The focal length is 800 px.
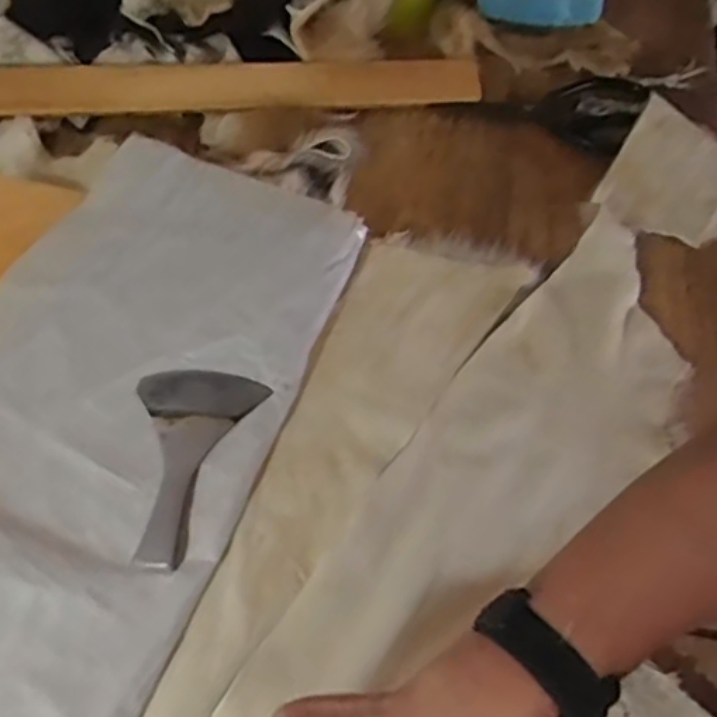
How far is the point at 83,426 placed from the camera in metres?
0.54

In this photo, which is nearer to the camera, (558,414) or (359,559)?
(359,559)

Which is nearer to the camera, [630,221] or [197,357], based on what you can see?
[197,357]

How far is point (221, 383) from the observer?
557mm

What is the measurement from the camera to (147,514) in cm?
51.0

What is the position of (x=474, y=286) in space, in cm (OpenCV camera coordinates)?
(9.1, -5.7, 62.5)

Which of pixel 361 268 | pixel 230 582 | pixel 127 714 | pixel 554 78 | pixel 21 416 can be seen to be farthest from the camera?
pixel 554 78

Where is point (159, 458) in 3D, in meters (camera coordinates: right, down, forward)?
(-0.129, 0.064, 0.530)

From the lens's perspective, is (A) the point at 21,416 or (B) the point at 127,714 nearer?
(B) the point at 127,714

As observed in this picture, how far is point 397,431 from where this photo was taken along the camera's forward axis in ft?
1.80

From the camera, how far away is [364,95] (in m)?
0.73

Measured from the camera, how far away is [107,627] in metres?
0.47

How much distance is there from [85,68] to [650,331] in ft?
1.74

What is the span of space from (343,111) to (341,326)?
245 mm

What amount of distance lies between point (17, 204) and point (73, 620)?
0.34m

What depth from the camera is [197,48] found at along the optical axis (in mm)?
733

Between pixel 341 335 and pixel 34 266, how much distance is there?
9.29 inches

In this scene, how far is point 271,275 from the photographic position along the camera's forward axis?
22.63 inches

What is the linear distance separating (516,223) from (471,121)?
0.13m

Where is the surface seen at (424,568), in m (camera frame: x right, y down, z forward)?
(0.041, 0.128, 0.497)

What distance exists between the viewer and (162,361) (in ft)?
1.85

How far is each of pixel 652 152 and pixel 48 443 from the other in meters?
0.56

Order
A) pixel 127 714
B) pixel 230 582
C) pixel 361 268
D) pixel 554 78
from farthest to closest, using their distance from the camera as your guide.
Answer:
pixel 554 78 → pixel 361 268 → pixel 230 582 → pixel 127 714
